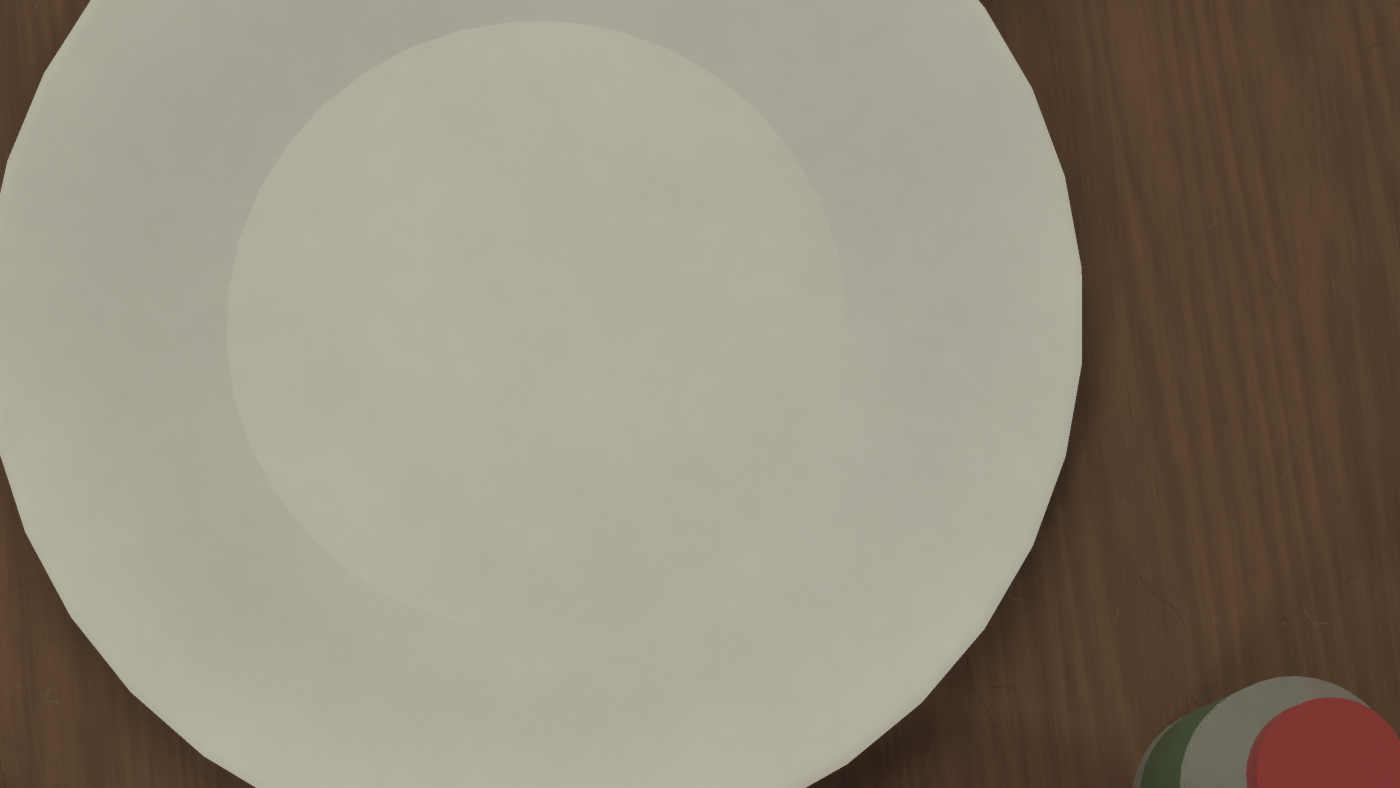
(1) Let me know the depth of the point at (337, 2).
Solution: 88.0 centimetres
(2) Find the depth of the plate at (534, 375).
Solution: 87.3 centimetres
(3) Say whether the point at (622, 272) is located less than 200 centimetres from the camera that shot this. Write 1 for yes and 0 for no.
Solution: 1
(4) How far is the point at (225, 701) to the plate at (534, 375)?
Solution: 10.5 centimetres
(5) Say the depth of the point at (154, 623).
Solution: 84.8 centimetres
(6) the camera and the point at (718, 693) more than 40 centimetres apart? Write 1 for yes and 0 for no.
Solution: 1
